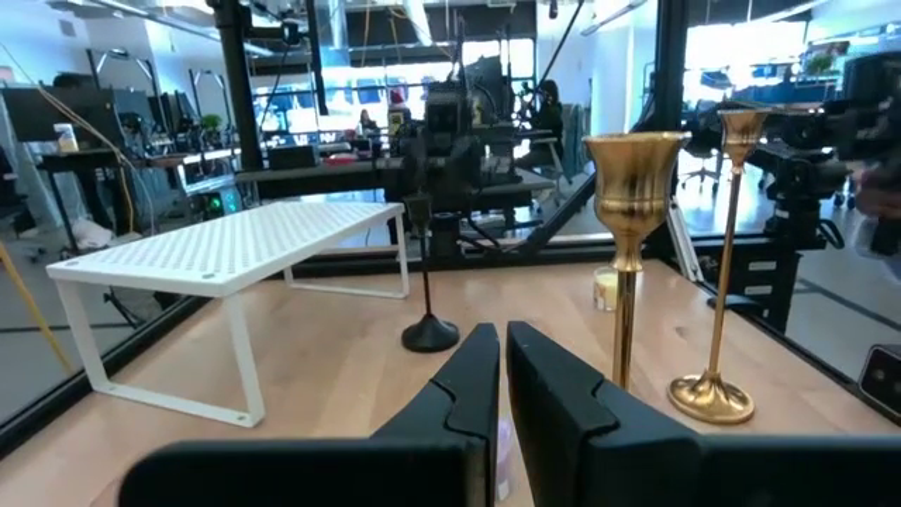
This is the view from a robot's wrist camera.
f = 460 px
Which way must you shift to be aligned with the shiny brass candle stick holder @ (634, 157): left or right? right
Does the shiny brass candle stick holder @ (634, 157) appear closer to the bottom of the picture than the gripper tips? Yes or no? no
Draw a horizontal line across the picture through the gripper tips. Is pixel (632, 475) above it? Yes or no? no
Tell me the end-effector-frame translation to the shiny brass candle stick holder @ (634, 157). right 0.043 m, up 0.037 m, forward 0.041 m
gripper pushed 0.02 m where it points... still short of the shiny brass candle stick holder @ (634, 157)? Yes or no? yes
